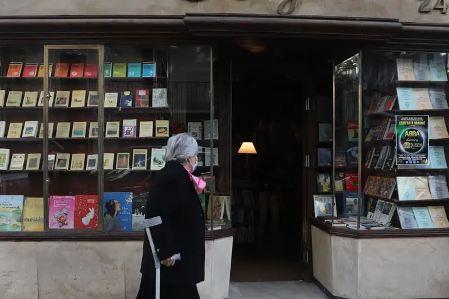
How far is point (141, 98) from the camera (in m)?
5.668
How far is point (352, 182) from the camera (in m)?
5.762
